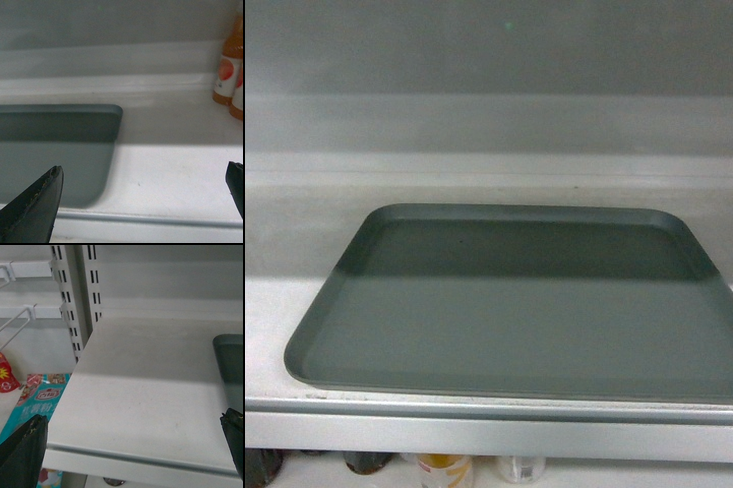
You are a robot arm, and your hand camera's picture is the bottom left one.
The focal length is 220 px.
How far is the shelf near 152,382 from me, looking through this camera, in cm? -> About 36 cm.
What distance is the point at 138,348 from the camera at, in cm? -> The camera is 44 cm from the point at 138,348.
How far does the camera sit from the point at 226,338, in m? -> I'd say 0.42 m.
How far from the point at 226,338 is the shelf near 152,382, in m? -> Estimated: 0.18 m.
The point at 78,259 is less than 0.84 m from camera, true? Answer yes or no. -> Yes
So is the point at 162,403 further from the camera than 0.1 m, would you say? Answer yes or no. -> Yes
